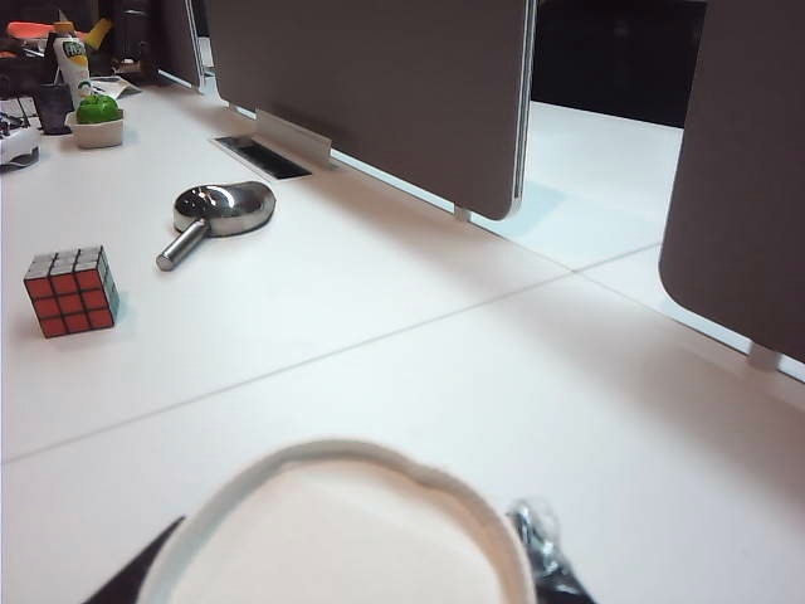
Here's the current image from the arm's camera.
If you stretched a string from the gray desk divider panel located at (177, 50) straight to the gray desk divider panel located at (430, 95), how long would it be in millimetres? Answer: About 1420 mm.
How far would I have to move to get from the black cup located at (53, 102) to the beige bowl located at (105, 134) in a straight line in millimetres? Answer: About 215 mm.
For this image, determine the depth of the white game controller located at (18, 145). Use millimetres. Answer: About 989 mm.
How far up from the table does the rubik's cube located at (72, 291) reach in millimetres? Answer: About 61 mm.
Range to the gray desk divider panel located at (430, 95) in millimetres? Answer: About 719 mm.
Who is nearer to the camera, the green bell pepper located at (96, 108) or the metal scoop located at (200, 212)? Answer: The metal scoop.
